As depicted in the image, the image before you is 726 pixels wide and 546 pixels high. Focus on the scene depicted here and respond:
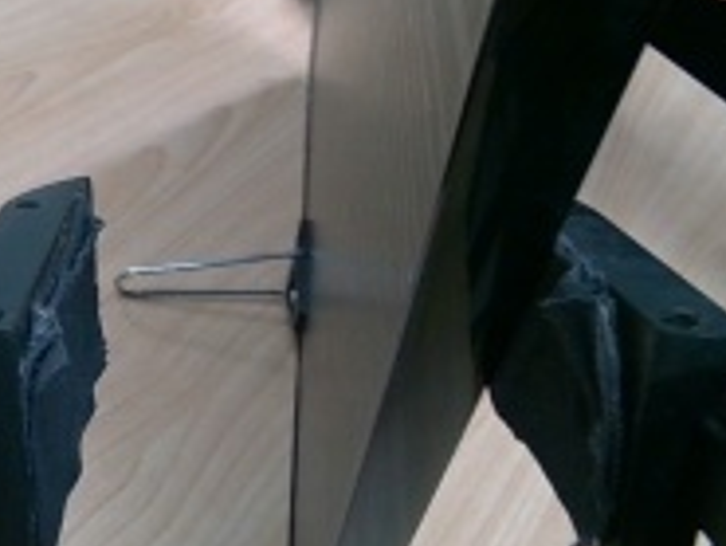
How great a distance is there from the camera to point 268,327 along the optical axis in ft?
1.082

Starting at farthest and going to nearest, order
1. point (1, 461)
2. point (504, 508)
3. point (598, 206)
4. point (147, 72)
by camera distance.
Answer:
point (598, 206) → point (147, 72) → point (504, 508) → point (1, 461)

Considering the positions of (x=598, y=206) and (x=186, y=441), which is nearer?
(x=186, y=441)

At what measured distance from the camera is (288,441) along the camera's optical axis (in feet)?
1.000

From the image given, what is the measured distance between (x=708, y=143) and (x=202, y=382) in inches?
15.57

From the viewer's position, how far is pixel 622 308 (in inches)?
3.38

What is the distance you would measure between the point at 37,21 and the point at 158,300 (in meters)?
0.155

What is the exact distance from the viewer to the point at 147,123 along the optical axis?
0.362 meters

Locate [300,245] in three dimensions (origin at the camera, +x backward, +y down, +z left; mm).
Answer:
(-341, -11, 26)

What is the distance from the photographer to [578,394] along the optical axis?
0.286ft

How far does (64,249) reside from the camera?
0.290 feet

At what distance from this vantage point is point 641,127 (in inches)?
21.47

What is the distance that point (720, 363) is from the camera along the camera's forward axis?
0.269 feet

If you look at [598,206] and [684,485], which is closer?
[684,485]

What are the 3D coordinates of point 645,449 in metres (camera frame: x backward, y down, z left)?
(-0.084, 0.016, -0.025)

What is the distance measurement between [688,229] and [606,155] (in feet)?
0.193

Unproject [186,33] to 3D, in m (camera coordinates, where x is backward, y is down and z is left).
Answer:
(-0.409, -0.119, 0.087)

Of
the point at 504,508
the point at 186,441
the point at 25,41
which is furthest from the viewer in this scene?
the point at 25,41

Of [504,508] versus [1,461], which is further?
[504,508]

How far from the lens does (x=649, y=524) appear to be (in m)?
0.086

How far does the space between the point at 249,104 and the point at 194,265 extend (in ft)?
0.348

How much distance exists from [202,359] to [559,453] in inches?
9.04
